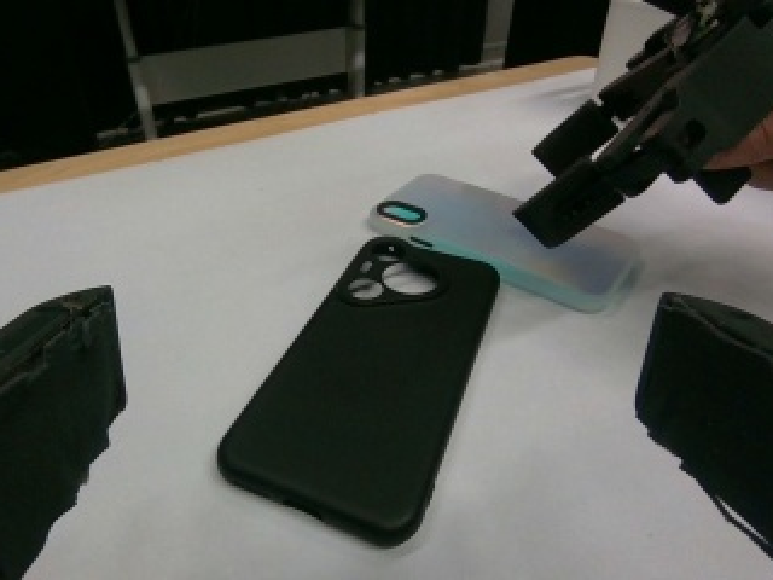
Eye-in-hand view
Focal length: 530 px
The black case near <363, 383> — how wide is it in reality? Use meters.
I'd say 0.075m.
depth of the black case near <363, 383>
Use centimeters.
21.5cm, roughly.
